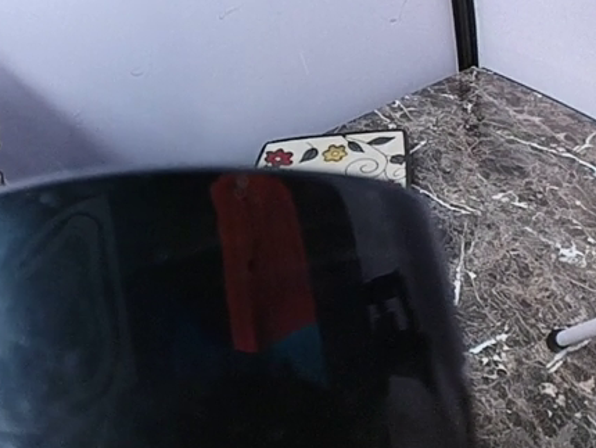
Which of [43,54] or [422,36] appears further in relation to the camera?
[422,36]

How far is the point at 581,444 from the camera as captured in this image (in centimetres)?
30.5

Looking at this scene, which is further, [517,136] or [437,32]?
[437,32]

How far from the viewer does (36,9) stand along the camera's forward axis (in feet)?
1.603

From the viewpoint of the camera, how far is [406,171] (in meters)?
0.581

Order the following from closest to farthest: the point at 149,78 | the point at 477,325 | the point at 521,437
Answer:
the point at 521,437
the point at 477,325
the point at 149,78

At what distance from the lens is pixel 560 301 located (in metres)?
0.407

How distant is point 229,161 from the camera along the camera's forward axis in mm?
724

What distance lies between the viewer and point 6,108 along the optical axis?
529 millimetres

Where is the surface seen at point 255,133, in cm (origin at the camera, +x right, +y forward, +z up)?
(-6.4, 72.2, 13.9)

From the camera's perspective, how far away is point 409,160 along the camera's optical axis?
0.612m

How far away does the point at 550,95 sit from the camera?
68.8 centimetres

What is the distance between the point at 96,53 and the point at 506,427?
61.7cm

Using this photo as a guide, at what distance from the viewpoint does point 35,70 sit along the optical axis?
0.526 meters

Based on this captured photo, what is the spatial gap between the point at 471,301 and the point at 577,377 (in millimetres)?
127

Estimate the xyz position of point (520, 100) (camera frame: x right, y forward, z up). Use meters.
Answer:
(0.353, 0.678, 0.189)

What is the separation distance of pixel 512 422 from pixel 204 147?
547 millimetres

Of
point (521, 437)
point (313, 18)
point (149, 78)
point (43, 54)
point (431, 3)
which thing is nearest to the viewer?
point (521, 437)

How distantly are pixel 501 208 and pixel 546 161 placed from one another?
116mm

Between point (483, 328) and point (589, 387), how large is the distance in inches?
4.52

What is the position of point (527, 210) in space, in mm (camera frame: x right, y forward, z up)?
(264, 504, 15)

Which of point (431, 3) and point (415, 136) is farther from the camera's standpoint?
point (431, 3)

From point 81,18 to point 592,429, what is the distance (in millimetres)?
697
